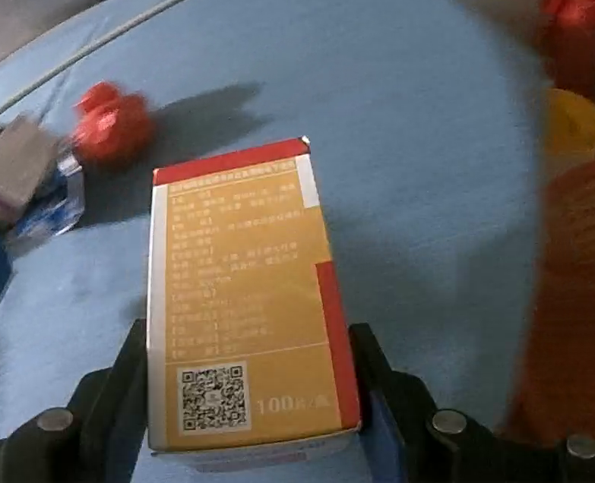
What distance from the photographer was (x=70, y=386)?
21.4 centimetres

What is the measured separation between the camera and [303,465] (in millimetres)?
168

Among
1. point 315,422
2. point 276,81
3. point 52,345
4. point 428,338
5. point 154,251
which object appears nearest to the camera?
point 315,422

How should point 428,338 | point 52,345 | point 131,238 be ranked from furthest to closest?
1. point 131,238
2. point 52,345
3. point 428,338

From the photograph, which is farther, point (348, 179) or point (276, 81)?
point (276, 81)

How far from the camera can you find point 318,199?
0.395 ft

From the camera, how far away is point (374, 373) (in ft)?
0.32

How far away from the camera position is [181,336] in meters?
0.10

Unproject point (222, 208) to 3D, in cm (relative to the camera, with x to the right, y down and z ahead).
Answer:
(-2.0, -0.9, 12.3)

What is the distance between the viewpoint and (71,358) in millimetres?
225

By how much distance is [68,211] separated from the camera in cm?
29.9

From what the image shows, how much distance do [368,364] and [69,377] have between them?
0.18 meters

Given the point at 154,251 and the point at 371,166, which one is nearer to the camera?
the point at 154,251

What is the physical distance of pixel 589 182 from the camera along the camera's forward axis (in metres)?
0.28

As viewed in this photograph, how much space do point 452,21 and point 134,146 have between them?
0.27 m

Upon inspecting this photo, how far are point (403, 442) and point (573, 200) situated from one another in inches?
10.96

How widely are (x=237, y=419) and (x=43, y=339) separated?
19.7 centimetres

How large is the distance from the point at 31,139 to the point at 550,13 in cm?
109.3

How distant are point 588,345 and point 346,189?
232 mm

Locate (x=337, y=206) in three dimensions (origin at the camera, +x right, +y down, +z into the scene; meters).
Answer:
(0.021, -0.018, 0.249)

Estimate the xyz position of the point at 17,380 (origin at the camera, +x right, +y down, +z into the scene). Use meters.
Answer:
(-0.155, 0.083, 0.223)

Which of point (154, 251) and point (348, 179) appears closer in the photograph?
point (154, 251)

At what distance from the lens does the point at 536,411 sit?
0.20 meters
